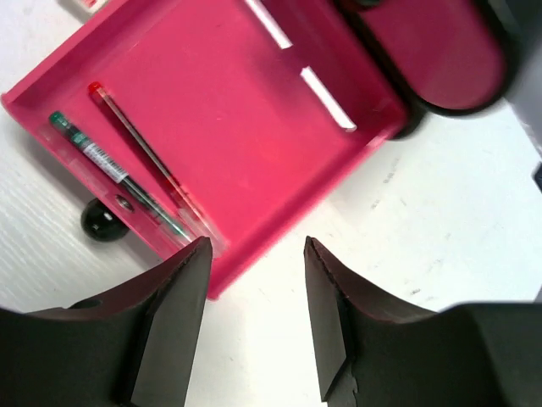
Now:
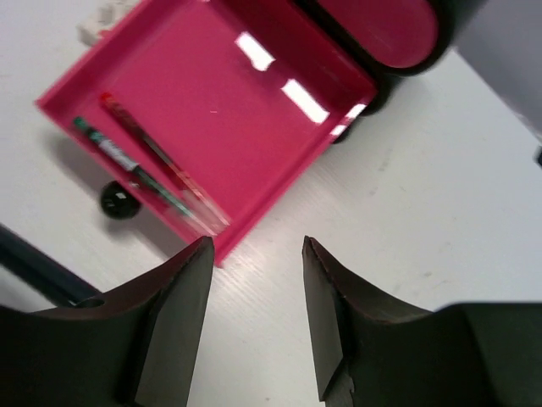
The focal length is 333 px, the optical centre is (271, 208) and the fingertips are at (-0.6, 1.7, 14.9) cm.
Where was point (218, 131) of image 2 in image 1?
[225, 142]
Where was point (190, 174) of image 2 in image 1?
[189, 189]
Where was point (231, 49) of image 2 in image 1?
[246, 43]
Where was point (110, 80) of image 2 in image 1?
[101, 67]
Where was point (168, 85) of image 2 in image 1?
[171, 80]
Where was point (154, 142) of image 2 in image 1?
[150, 149]
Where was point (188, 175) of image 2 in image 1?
[186, 191]
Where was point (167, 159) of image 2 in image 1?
[165, 170]
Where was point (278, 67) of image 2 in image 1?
[298, 71]
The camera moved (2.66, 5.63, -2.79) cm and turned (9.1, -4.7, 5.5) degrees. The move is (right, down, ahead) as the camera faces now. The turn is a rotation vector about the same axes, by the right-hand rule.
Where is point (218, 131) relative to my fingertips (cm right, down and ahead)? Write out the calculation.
Same point in image 1: (225, 142)
Lens distortion: small
Corrected for the turn = (225, 142) rotated by (-9.1, 4.7, -5.5) degrees = (250, 199)
Parallax in y = 199 − 131 = 68 px
Pixels from centre = 199 − 208 = -9 px
Depth = (focal length × move down − pixels from centre × move ahead) ÷ parallax = (333 × 5.63 − (-9) × (-2.79)) ÷ 68 = (1874.79 − 25.11) ÷ 68 = 1849.68 ÷ 68 = 27.2 cm
Right of the camera = (x − centre x) × depth ÷ focal length = (218 − 271) × 27.2 ÷ 333 = -4.3 cm
Down from the camera = (y − centre y) × depth ÷ focal length = (131 − 208) × 27.2 ÷ 333 = -6.3 cm
From the fingertips = (right, down, depth) − fingertips = (-4.3, -6.3, 27.2) − (-0.6, 1.7, 14.9) = (-3.7, -8.0, 12.3) cm
Between the fingers? no
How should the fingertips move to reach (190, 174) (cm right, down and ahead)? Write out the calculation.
Same point in image 1: (189, 189)
Lens distortion: small
Corrected for the turn = (189, 189) rotated by (-9.1, 4.7, -5.5) degrees = (218, 248)
Parallax in y = 248 − 174 = 74 px
Pixels from centre = 248 − 208 = 40 px
Depth = (focal length × move down − pixels from centre × move ahead) ÷ parallax = (333 × 5.63 − 40 × (-2.79)) ÷ 74 = (1874.79 − (-111.6)) ÷ 74 = 1986.39 ÷ 74 = 26.8 cm
Right of the camera = (x − centre x) × depth ÷ focal length = (190 − 271) × 26.8 ÷ 333 = -6.5 cm
Down from the camera = (y − centre y) × depth ÷ focal length = (174 − 208) × 26.8 ÷ 333 = -2.7 cm
From the fingertips = (right, down, depth) − fingertips = (-6.5, -2.7, 26.8) − (-0.6, 1.7, 14.9) = (-5.9, -4.4, 11.9) cm
Between the fingers? no
